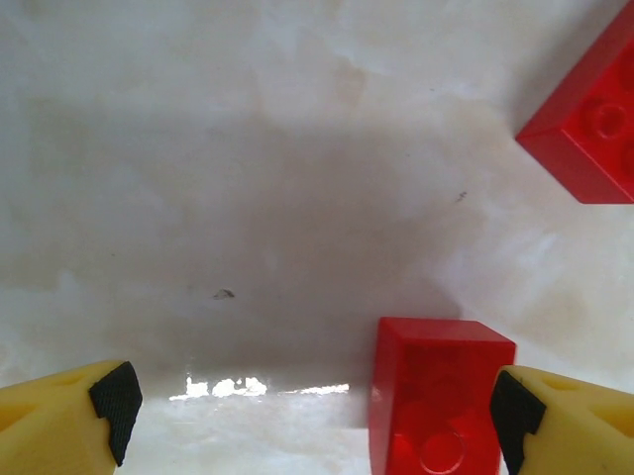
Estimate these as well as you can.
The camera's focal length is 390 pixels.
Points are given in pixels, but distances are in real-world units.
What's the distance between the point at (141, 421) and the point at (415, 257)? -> ~3.8 inches
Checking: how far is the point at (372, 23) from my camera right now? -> ~4.4 inches
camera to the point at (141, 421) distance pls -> ~4.6 inches
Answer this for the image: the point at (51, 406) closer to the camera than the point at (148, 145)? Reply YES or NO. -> YES
